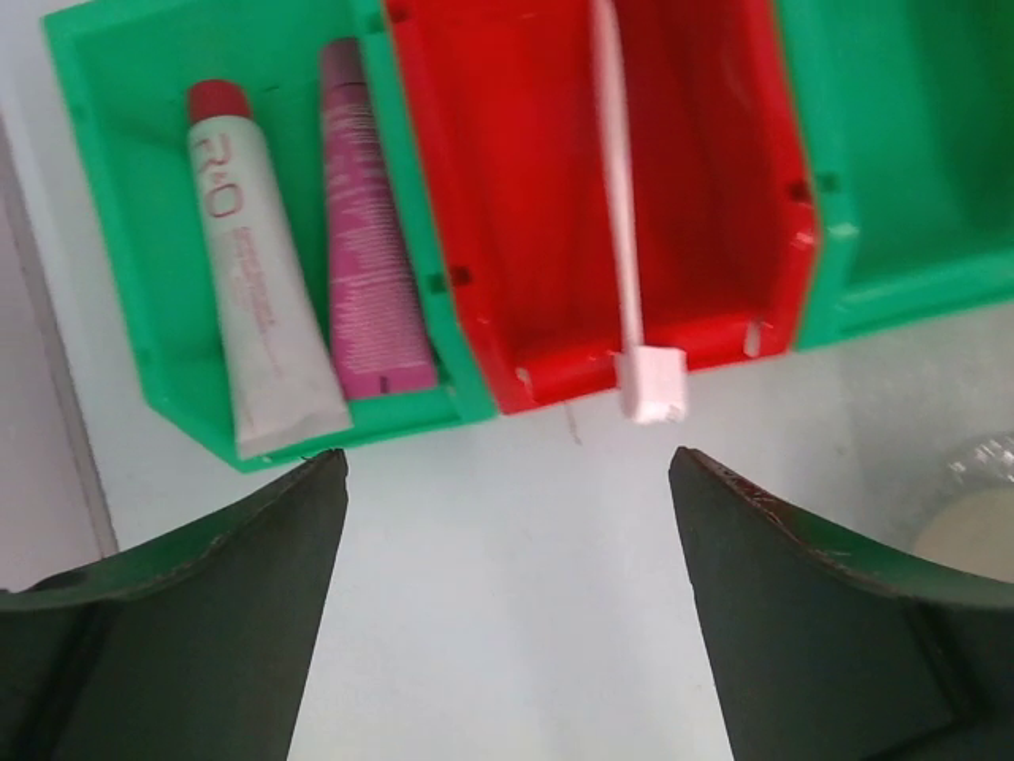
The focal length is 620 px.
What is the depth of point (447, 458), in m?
0.302
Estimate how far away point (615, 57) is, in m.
0.258
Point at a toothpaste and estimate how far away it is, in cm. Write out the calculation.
Position in the image: (371, 240)
Edge pixels: (321, 103), (392, 394)
Apparent size = sqrt((392 - 321)**2 + (394 - 103)**2) = 300 px
Actual size ~ 12.8 cm
Depth = focal length * actual size / apparent size = 620 * 12.8 / 300 = 26.5 cm
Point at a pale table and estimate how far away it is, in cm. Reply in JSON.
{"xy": [507, 620], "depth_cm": 30.6}
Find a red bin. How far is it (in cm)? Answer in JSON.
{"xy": [507, 191], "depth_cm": 28.4}
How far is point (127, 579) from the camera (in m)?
0.077
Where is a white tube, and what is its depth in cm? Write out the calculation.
Position in the image: (252, 300)
Edge pixels: (194, 85), (296, 442)
Apparent size = sqrt((296 - 194)**2 + (442 - 85)**2) = 371 px
Actual size ~ 16.1 cm
Depth = focal length * actual size / apparent size = 620 * 16.1 / 371 = 26.9 cm
